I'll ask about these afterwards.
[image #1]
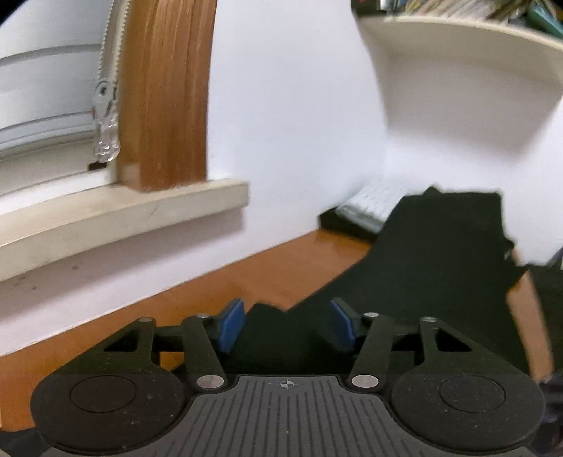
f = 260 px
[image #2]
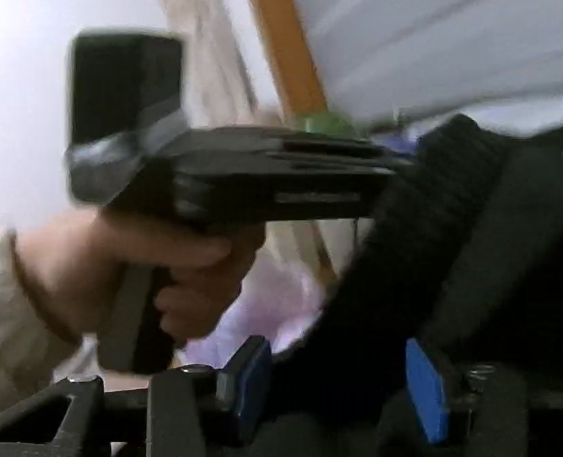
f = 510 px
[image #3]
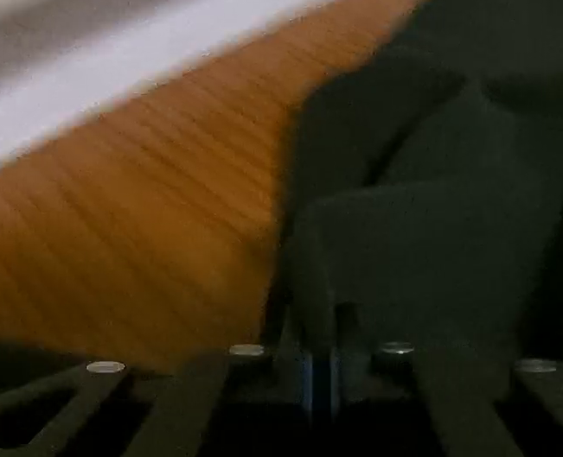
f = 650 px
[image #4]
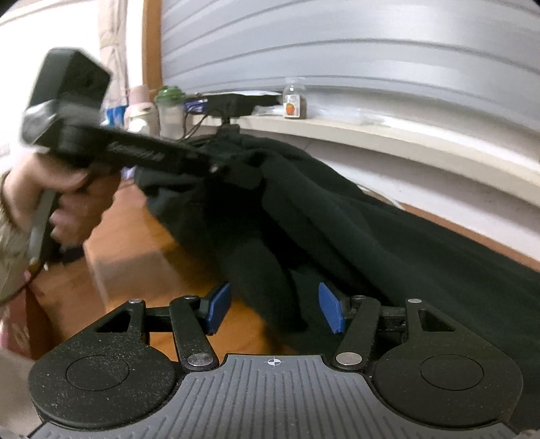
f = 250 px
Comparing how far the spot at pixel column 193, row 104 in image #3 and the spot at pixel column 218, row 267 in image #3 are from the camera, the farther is the spot at pixel column 193, row 104 in image #3.
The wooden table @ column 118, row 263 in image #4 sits 256 mm from the camera.
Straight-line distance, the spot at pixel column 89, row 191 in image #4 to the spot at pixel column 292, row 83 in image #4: 425 mm.
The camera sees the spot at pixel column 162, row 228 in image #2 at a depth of 232 mm.
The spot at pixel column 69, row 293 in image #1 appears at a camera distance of 177 mm.
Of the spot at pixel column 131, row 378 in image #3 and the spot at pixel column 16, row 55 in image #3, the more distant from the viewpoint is the spot at pixel column 16, row 55 in image #3.
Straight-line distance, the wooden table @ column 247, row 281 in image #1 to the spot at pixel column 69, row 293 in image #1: 196 mm.
